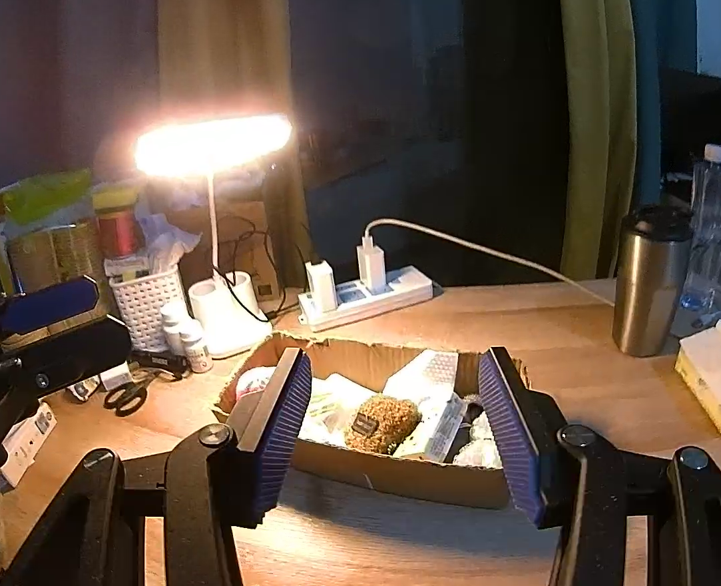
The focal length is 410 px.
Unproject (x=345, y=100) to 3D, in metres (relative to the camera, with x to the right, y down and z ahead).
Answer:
(-0.040, -0.425, 0.840)

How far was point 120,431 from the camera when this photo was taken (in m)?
0.394

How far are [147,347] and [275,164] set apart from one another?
0.354 metres

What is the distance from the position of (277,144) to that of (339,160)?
48.8cm

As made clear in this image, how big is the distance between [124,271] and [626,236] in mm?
609

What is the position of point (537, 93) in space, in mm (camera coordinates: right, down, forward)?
(436, -489, 860)

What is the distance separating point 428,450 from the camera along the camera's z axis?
29.0cm

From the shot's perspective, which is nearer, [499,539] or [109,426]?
[499,539]

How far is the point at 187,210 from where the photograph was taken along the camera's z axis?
544 mm

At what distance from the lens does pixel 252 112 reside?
0.624 metres

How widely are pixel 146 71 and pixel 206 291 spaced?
44.5cm

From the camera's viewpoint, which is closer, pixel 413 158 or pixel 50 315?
pixel 50 315

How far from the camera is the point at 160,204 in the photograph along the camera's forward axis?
563 mm

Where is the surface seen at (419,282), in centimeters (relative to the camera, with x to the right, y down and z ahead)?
(8.7, -1.6, 60.2)

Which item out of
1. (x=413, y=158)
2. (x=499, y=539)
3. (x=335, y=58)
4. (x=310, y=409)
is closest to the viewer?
(x=499, y=539)

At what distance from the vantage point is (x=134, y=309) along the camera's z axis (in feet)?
1.610

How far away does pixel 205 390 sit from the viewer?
18.18 inches

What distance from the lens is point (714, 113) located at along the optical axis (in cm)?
101.5

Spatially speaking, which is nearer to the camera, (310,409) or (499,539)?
(499,539)

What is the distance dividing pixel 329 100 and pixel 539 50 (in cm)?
55.0

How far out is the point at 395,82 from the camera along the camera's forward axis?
0.870 m

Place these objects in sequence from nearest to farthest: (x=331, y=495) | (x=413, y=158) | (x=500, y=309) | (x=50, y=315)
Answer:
(x=50, y=315)
(x=331, y=495)
(x=500, y=309)
(x=413, y=158)

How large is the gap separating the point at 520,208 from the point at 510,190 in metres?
0.053
